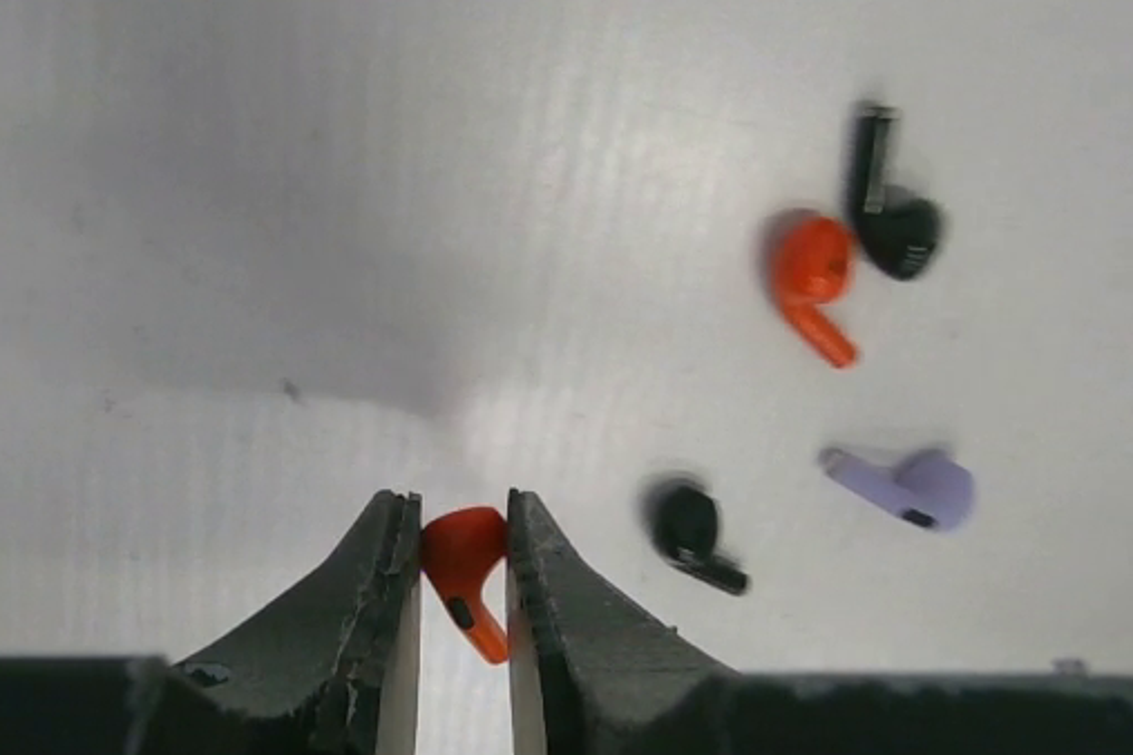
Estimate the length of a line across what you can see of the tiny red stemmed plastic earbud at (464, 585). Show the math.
Physical span ~ 2.2 cm
Edges: (463, 510), (465, 635)
Span in the image = sqrt((465 - 463)**2 + (635 - 510)**2) = 125 px
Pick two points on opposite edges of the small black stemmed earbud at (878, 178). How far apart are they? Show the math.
Physical span ~ 2.9 cm
Edges: (856, 126), (920, 271)
Span in the image = sqrt((920 - 856)**2 + (271 - 126)**2) = 158 px
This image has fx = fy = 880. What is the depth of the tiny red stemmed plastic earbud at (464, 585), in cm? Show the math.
Distance from the camera = focal length * physical span / span in the image = 880 * 2.2 / 125 = 15.5 cm
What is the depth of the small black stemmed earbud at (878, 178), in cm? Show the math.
Distance from the camera = focal length * physical span / span in the image = 880 * 2.9 / 158 = 16.2 cm
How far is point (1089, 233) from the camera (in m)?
0.172
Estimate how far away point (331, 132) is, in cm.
15.0
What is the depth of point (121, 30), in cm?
14.0
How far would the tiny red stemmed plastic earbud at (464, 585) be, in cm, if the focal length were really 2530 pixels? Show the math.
Distance from the camera = focal length * physical span / span in the image = 2530 * 2.2 / 125 = 44.5 cm
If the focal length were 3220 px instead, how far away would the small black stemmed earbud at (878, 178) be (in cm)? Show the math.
Distance from the camera = focal length * physical span / span in the image = 3220 * 2.9 / 158 = 59.1 cm
